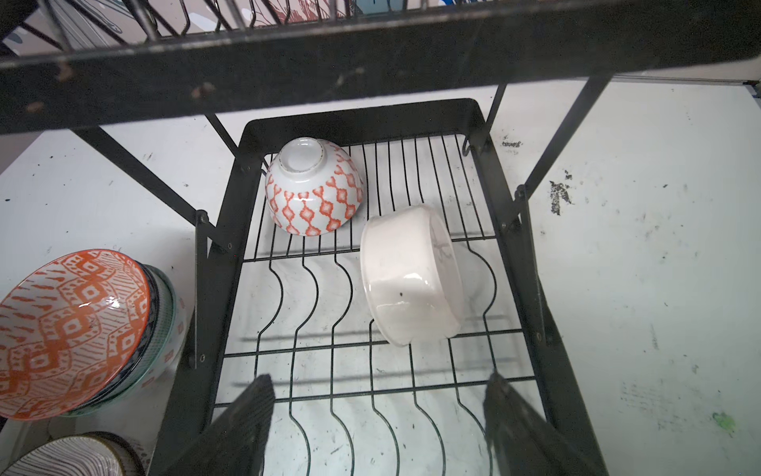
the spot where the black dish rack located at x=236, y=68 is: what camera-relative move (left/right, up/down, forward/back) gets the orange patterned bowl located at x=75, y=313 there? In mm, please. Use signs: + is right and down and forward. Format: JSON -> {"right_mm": 241, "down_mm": -106, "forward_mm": -176}
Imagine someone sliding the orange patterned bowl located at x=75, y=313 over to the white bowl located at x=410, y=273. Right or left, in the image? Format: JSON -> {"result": "right"}
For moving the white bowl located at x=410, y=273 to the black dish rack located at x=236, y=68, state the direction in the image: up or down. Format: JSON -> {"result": "up"}
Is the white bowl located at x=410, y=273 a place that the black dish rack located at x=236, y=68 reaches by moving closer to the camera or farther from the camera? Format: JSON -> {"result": "farther"}
